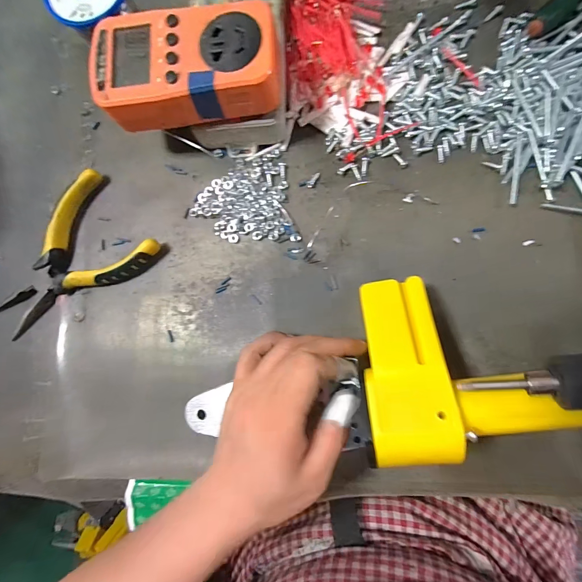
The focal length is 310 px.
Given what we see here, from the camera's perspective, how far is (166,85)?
0.719 feet

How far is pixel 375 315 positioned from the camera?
20.7 cm

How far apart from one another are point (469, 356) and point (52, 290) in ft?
1.110

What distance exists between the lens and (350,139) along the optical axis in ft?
0.855

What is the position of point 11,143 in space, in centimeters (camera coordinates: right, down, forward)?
(-26.3, -13.8, 31.5)

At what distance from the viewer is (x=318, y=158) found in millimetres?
268

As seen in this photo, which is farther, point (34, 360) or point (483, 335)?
point (34, 360)

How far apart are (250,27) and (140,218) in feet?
0.542

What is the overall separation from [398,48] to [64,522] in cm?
144.5

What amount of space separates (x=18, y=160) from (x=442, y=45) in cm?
38.8

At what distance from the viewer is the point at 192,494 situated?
201 millimetres

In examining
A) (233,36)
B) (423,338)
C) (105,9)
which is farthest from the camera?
(105,9)

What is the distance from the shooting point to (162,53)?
0.222m

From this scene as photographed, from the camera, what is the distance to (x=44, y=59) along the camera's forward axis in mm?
317

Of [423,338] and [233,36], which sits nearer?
[423,338]

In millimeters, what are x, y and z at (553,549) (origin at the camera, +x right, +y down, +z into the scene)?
(240, 236, 266)

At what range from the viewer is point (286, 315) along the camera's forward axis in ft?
0.817

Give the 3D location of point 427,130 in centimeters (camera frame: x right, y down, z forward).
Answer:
(11.0, -12.8, 25.7)

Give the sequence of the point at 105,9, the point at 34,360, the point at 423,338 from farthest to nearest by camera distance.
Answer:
1. the point at 34,360
2. the point at 105,9
3. the point at 423,338

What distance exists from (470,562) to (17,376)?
0.401 m

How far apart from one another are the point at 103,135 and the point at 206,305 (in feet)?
0.613

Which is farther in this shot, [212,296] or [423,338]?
[212,296]

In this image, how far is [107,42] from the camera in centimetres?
23.0
